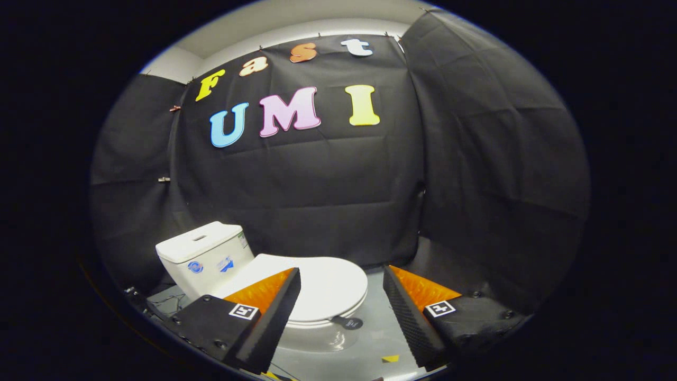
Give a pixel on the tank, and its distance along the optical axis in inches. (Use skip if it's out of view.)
x=203, y=256, 14.6 in
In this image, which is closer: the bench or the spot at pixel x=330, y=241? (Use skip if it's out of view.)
skip
